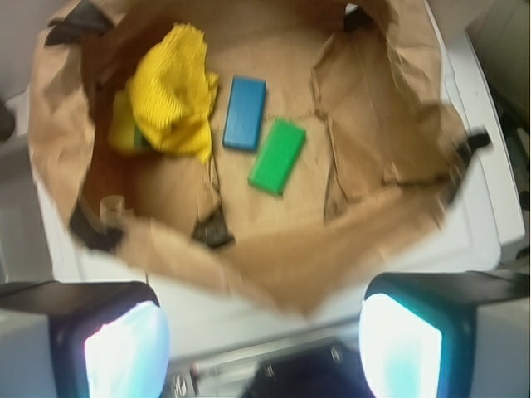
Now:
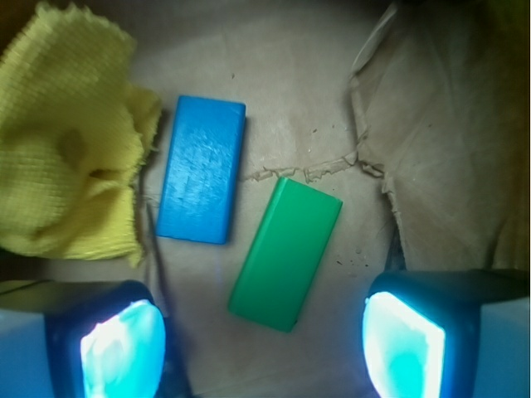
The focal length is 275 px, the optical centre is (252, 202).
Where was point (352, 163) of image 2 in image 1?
[313, 113]
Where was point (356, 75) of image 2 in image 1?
[313, 68]
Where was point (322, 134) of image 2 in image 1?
[299, 99]
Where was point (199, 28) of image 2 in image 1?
[237, 42]
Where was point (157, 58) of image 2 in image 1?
[214, 56]
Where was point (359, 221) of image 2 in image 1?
[316, 144]
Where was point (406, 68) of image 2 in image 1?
[342, 66]
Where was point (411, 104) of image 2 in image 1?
[345, 84]
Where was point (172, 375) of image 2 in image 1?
[217, 220]
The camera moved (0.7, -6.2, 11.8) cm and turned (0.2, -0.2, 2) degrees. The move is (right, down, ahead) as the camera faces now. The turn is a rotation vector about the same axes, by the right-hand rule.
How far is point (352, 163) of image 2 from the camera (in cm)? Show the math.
Same point in image 1: (313, 113)
Lens distortion: small
Corrected for the turn = (313, 113) rotated by (-0.2, 0.2, -2) degrees = (311, 112)
Parallax in y = 112 − 163 = -51 px
Pixels from centre = 112 − 202 = -90 px
Depth = (focal length × move down − pixels from centre × move ahead) / parallax = (275 × (-6.2) − (-90) × 11.8) / (-51) = (-1705 − (-1062)) / (-51) = -643 / (-51) = 12.6 cm
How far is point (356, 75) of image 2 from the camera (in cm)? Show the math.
Same point in image 1: (313, 68)
Lens distortion: small
Corrected for the turn = (313, 68) rotated by (-0.2, 0.2, -2) degrees = (309, 67)
Parallax in x = 309 − 356 = -47 px
Pixels from centre = 309 − 252 = 57 px
Depth = (focal length × move right − pixels from centre × move ahead) / parallax = (275 × 0.7 − 57 × 11.8) / (-47) = (192.5 − 672.6) / (-47) = -480.1 / (-47) = 10.2 cm
